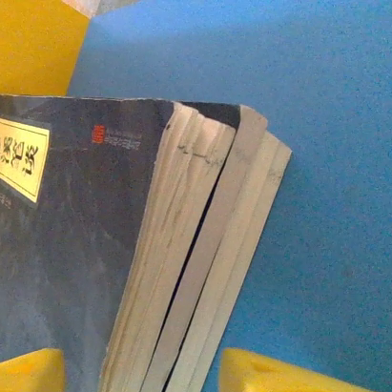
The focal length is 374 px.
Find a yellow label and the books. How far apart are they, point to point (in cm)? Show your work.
Yellow label: pixel (18, 156), depth ~ 17.1 cm
Books: pixel (71, 276), depth ~ 11.6 cm
Difference in the image plane ~ 5.9 cm
Depth difference = 17.1 - 11.6 = 5.5 cm
Straight-line distance = sqrt(difference in the image plane**2 + depth difference**2) = sqrt(5.9**2 + 5.5**2) = 8.1 cm
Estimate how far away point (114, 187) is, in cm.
10.2
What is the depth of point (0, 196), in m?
0.185
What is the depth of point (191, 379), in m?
0.117
